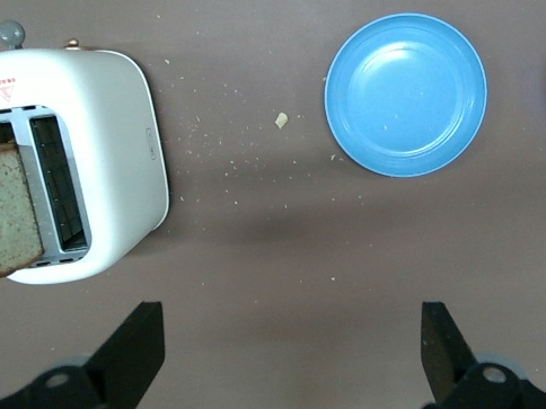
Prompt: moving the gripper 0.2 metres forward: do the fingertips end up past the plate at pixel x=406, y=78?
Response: Nope

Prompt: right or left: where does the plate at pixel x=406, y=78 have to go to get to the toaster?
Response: Left

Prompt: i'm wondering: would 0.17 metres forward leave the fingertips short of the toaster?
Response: Yep

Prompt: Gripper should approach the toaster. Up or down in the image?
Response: Up

